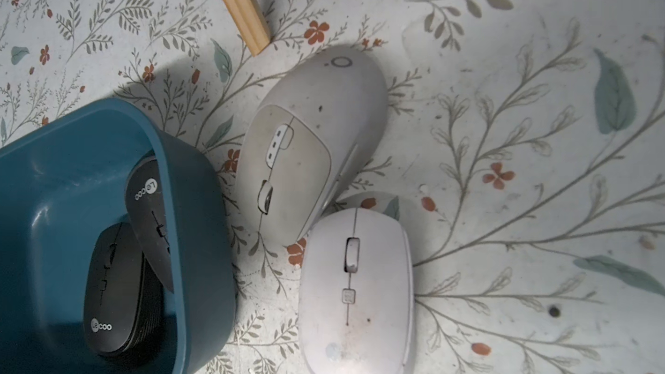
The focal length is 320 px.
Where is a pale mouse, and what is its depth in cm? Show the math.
Pixel: (357, 301)
Opposite edges: (299, 308), (413, 308)
Size in pixels = 413 - 299 = 114 px
Actual size: about 5.6 cm
Distance = focal length * actual size / size in pixels = 320 * 5.6 / 114 = 15.7 cm
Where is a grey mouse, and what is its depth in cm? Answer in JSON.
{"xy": [310, 146], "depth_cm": 15.3}
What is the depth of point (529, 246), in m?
0.148
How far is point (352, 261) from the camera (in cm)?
16.1
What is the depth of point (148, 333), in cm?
22.3
